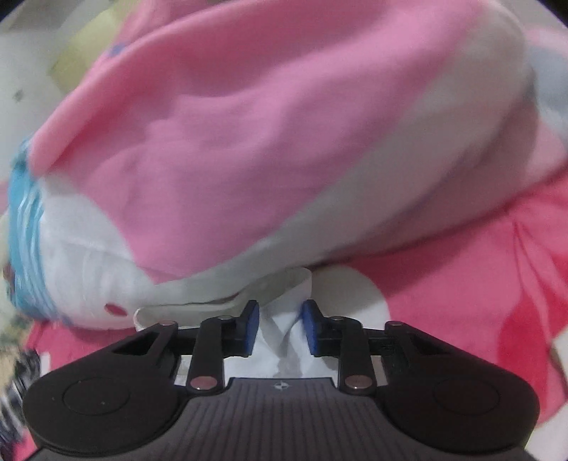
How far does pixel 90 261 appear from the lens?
13.9 cm

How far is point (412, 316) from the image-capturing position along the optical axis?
14.2 cm

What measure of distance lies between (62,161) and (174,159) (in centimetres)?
8.6

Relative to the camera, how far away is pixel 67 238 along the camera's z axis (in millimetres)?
138

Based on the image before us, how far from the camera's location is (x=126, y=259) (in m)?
0.13

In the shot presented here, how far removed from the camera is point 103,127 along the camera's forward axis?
9.9cm

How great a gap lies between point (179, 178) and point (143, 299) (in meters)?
0.08

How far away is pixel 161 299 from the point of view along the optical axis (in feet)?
0.46

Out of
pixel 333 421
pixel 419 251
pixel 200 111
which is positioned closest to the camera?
pixel 333 421

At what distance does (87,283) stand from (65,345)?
0.36 metres

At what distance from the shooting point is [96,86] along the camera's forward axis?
8.2 cm

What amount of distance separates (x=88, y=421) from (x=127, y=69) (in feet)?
0.40

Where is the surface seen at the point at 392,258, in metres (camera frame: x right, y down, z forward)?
(0.076, 0.010, 0.172)

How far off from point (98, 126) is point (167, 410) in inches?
4.94

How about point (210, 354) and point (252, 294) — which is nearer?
point (210, 354)

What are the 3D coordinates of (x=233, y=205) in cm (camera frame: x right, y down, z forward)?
(-1.9, -1.5, 10.5)

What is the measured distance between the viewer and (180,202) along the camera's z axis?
0.350 ft

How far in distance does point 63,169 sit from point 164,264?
9.1 centimetres

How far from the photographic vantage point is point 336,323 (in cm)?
9.4

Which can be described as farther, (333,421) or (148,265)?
(148,265)

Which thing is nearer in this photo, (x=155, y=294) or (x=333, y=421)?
(x=333, y=421)

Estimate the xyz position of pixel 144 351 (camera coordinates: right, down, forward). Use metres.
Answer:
(-0.044, 0.035, 0.072)

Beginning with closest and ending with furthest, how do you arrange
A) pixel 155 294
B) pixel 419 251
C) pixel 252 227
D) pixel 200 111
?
pixel 200 111
pixel 252 227
pixel 155 294
pixel 419 251
